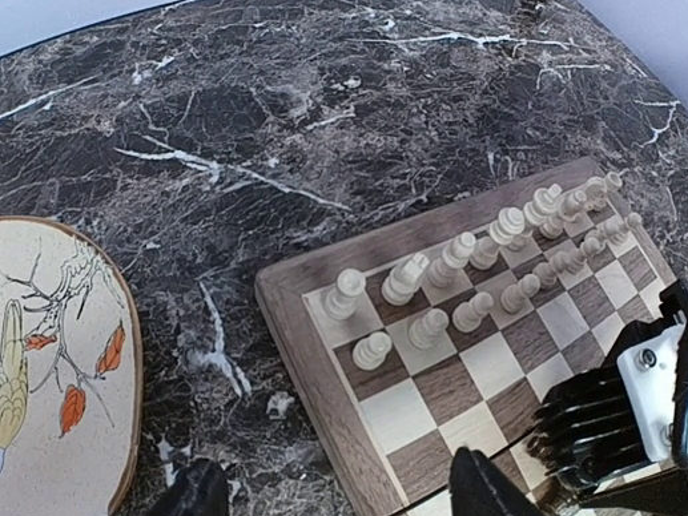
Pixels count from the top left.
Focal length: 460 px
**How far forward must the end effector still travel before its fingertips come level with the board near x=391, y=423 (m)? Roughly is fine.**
0.09 metres

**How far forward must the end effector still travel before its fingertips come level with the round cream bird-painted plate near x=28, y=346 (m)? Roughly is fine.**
0.11 metres

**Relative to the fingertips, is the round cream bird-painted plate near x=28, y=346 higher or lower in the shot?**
higher

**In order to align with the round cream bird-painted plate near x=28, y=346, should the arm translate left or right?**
left

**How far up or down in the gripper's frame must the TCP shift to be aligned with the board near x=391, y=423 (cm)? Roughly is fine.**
down: 8 centimetres

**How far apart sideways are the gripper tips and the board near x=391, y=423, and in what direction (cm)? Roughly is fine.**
right: 3 centimetres

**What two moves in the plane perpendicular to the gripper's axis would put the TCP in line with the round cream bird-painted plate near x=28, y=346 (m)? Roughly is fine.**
left: 0.17 metres, down: 0.06 metres

